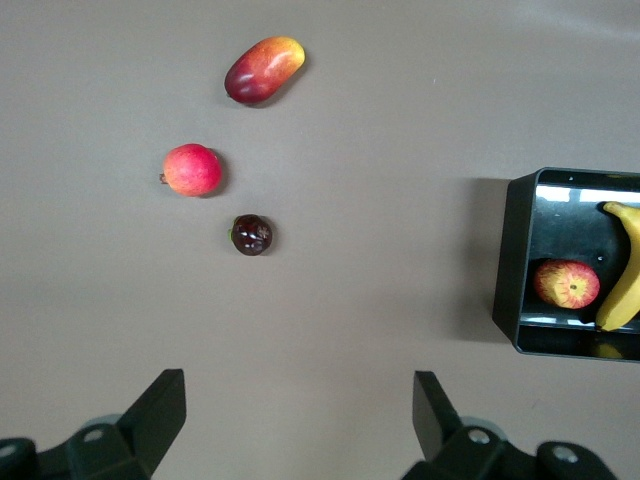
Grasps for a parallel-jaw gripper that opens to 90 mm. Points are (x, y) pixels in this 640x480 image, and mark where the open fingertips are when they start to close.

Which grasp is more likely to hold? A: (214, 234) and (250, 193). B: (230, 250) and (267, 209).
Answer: B

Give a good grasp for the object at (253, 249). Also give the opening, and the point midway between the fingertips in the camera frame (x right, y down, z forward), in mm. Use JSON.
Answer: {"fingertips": [[244, 207], [264, 258]], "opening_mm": 83, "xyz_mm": [-104, -17, 585]}

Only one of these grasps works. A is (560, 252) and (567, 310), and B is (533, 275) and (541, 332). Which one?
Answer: A

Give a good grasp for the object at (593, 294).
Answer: [[549, 310], [575, 253]]

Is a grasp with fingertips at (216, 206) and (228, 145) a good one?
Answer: No

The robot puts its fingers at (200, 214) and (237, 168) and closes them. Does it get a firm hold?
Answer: No

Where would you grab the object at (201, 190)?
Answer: [[188, 201], [198, 139]]

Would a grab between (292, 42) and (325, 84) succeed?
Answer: No

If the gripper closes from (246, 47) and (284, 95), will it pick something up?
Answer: Yes

